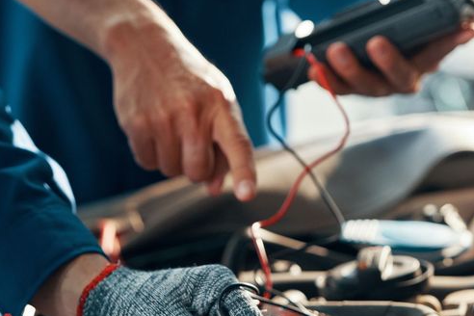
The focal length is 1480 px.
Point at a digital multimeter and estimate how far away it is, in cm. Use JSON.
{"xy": [381, 19], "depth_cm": 120.9}
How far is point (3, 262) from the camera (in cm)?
113.0
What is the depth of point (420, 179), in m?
1.300
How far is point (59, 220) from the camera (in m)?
1.134
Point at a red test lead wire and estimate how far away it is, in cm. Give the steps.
Location: (303, 172)
Endpoints: (265, 284), (327, 72)
Span in pixels = sqrt((327 - 265)**2 + (284 - 72)**2) = 221 px
True span ~ 18.5 cm
Depth = focal length * true span / span in pixels = 1480 * 18.5 / 221 = 123.9 cm
